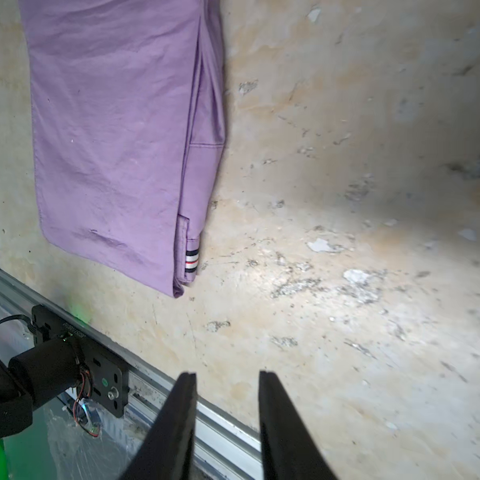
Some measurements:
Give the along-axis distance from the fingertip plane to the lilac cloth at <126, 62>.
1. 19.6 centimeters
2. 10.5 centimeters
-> 1. 19.6 centimeters
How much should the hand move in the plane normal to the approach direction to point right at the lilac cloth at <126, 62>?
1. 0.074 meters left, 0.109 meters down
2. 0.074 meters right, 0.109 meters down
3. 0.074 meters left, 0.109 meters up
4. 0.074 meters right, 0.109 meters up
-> 3. 0.074 meters left, 0.109 meters up
